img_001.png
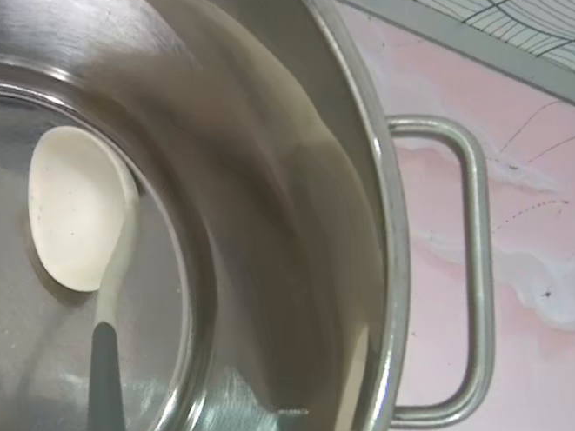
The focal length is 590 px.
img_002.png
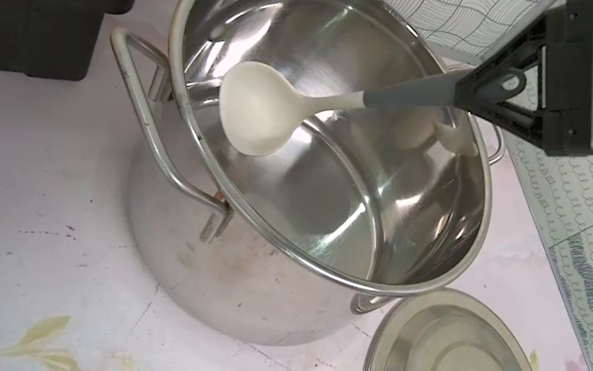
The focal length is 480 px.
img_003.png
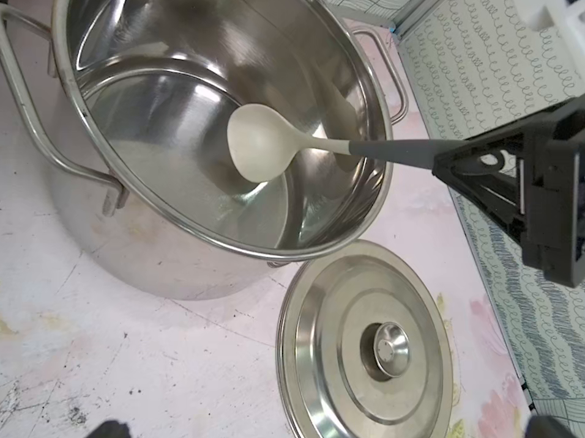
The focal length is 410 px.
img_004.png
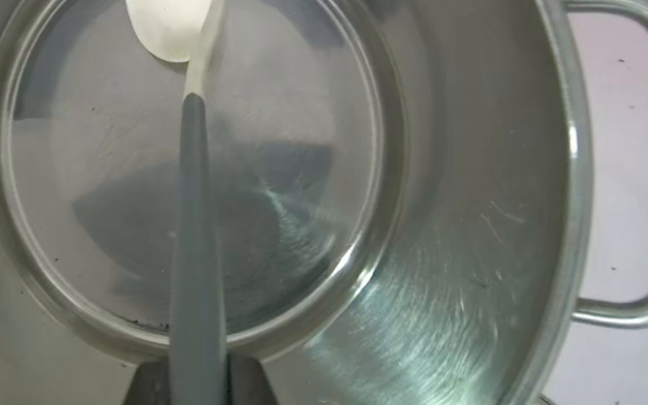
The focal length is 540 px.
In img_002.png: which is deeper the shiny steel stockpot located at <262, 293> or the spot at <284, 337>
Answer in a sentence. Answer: Seen from the camera, of the shiny steel stockpot located at <262, 293> and the spot at <284, 337> the further one is the spot at <284, 337>.
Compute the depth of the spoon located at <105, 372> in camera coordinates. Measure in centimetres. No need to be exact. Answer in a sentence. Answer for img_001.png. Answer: The distance from the camera to the spoon located at <105, 372> is 14 centimetres.
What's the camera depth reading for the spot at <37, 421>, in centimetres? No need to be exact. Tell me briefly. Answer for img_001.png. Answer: The spot at <37, 421> sits 28 centimetres from the camera.
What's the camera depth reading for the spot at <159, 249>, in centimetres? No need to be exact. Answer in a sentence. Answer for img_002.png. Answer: Measured from the camera, the spot at <159, 249> is 38 centimetres away.
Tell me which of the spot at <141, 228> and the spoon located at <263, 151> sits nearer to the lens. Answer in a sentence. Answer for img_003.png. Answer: Between the spot at <141, 228> and the spoon located at <263, 151>, the one that comes first in depth is the spot at <141, 228>.
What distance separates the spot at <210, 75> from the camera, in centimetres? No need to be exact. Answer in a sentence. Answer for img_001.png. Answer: The spot at <210, 75> appears at a camera distance of 27 centimetres.
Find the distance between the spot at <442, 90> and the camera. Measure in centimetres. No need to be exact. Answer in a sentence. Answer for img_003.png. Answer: Measured from the camera, the spot at <442, 90> is 76 centimetres away.
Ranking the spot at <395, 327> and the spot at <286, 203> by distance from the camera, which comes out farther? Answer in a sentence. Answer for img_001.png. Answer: Comparing the spot at <286, 203> and the spot at <395, 327>, the more distant object is the spot at <286, 203>.
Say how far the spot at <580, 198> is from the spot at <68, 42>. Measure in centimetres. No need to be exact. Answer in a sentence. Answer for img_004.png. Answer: The spot at <68, 42> lies at a distance from the spot at <580, 198> of about 27 centimetres.
